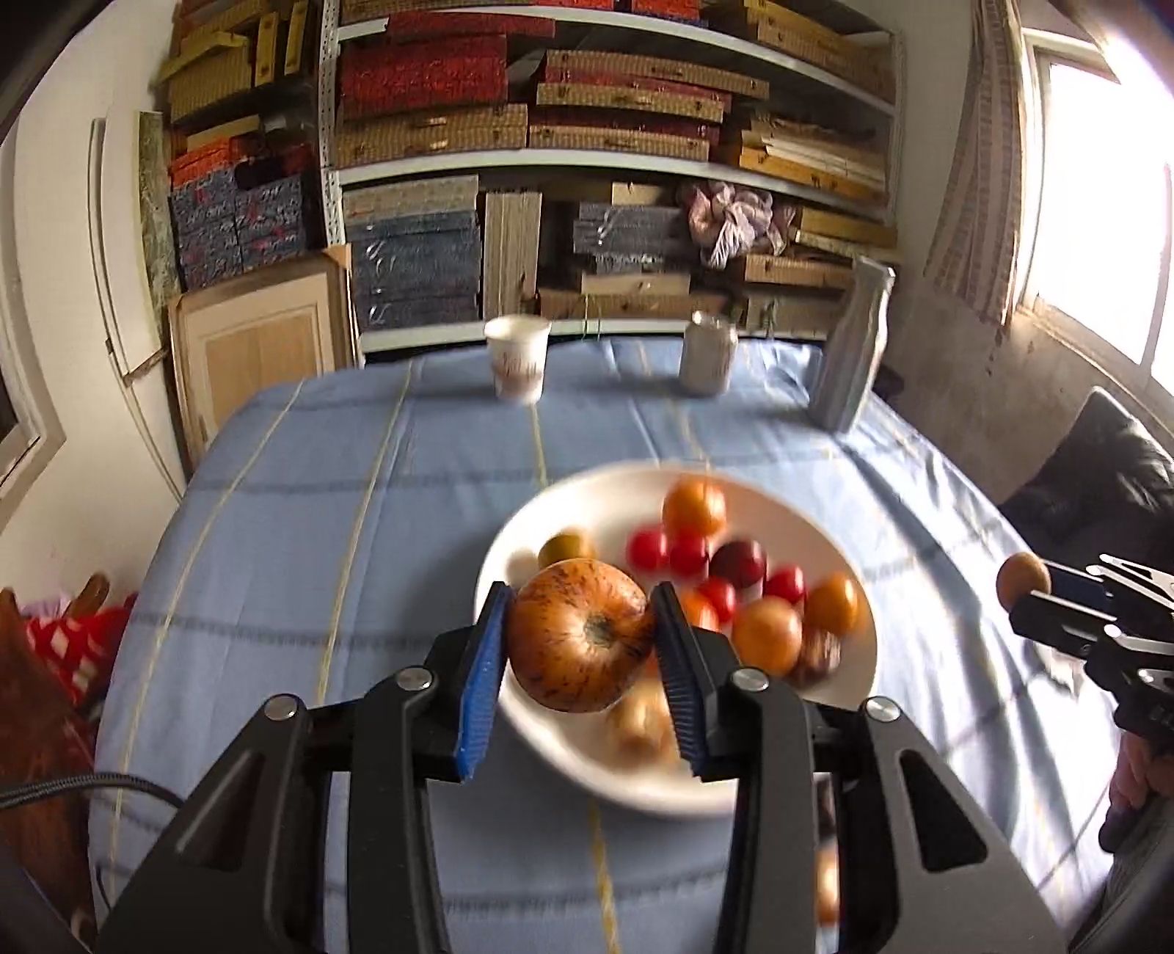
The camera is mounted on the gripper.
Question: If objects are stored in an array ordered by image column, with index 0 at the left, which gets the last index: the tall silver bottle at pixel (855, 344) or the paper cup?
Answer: The tall silver bottle.

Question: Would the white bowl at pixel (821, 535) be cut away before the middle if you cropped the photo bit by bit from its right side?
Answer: Yes.

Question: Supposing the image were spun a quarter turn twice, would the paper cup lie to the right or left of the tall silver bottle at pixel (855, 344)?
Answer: Right.

